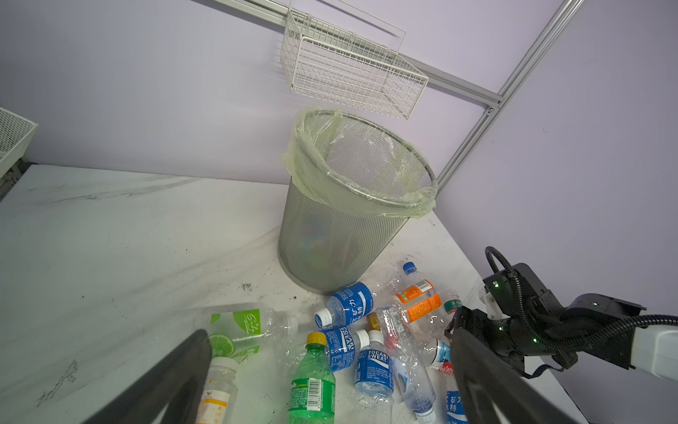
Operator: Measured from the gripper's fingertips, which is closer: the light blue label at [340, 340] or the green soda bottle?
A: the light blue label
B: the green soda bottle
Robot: B
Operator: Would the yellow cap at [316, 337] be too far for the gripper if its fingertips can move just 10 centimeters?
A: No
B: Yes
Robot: B
